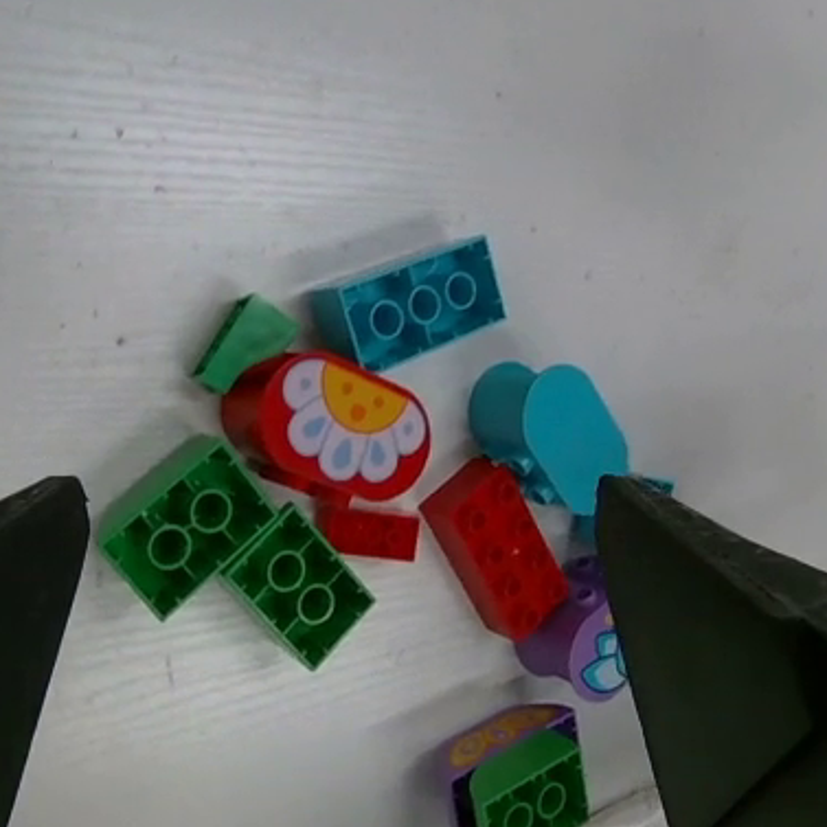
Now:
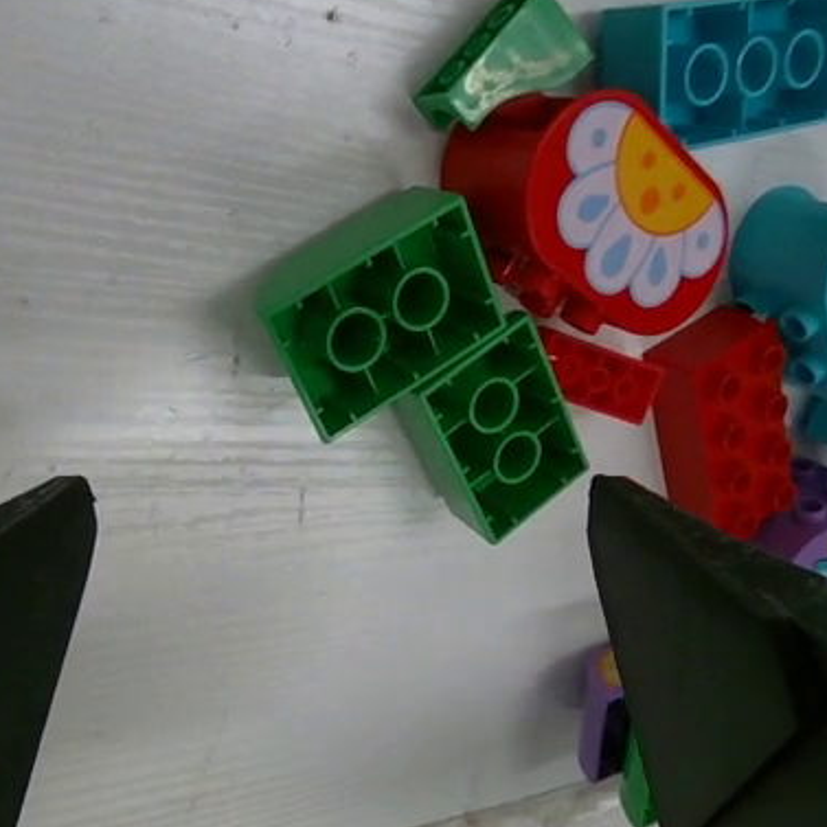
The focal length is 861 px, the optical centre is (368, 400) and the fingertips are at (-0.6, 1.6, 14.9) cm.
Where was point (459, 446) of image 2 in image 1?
[269, 605]
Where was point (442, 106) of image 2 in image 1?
[204, 381]
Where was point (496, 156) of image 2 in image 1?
[245, 406]
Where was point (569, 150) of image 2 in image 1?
[285, 396]
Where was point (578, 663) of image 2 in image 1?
[434, 756]
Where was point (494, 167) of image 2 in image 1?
[245, 413]
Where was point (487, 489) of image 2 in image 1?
[302, 632]
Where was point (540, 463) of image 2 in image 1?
[336, 605]
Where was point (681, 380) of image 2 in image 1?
[441, 522]
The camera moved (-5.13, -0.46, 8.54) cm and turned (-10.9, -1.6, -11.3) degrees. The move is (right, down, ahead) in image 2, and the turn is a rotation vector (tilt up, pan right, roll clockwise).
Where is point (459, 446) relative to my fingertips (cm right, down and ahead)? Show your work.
In image 1: (269, 605)
Lens distortion: small
With the camera's turn undone = (269, 605) rotated by (10.9, 1.6, 11.3) degrees = (274, 418)
Disparity in x = 274 - 459 = -185 px
Pixels from centre = 274 - 368 = -94 px
Depth = (focal length * move right - pixels from centre * move ahead) / disparity = (861 * (-5.13) - (-94) * 8.54) / (-185) = (-4416.93 - (-802.76)) / (-185) = -3614.17 / (-185) = 19.5 cm
Right of the camera = (x - centre x) * depth / focal length = (459 - 368) * 19.5 / 861 = 2.1 cm
Down from the camera = (y - centre y) * depth / focal length = (446 - 400) * 19.5 / 861 = 1.0 cm
From the fingertips = (right, down, depth) - fingertips = (2.1, 1.0, 19.5) - (-0.6, 1.6, 14.9) = (2.7, -0.6, 4.6) cm
Would closing now pinch that exact spot? no
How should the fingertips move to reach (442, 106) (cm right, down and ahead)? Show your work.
In image 1: (204, 381)
Lens distortion: small
With the camera's turn undone = (204, 381) rotated by (10.9, 1.6, 11.3) degrees = (248, 185)
Disparity in x = 248 - 442 = -194 px
Pixels from centre = 248 - 368 = -120 px
Depth = (focal length * move right - pixels from centre * move ahead) / disparity = (861 * (-5.13) - (-120) * 8.54) / (-194) = (-4416.93 - (-1024.8)) / (-194) = -3392.13 / (-194) = 17.5 cm
Right of the camera = (x - centre x) * depth / focal length = (442 - 368) * 17.5 / 861 = 1.5 cm
Down from the camera = (y - centre y) * depth / focal length = (106 - 400) * 17.5 / 861 = -6.0 cm
From the fingertips = (right, down, depth) - fingertips = (1.5, -6.0, 17.5) - (-0.6, 1.6, 14.9) = (2.1, -7.6, 2.6) cm
Would closing now pinch that exact spot? no
